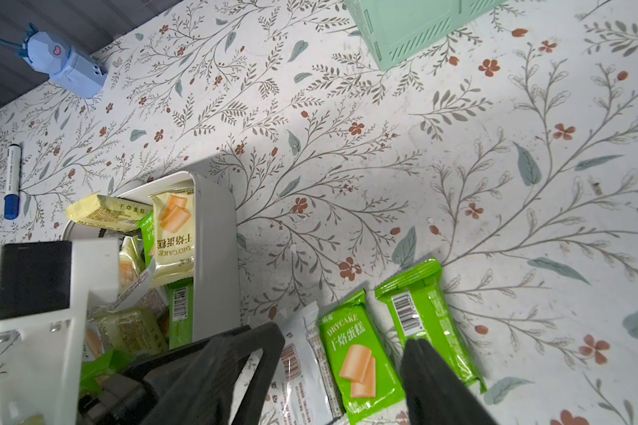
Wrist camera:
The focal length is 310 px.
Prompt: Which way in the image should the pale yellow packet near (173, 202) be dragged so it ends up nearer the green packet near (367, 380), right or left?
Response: right

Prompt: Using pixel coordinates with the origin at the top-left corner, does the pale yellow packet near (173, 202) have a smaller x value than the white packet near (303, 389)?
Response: yes

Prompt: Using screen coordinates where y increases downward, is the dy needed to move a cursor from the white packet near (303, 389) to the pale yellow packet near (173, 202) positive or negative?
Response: negative

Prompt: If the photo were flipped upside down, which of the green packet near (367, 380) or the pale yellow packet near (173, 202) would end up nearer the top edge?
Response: the green packet

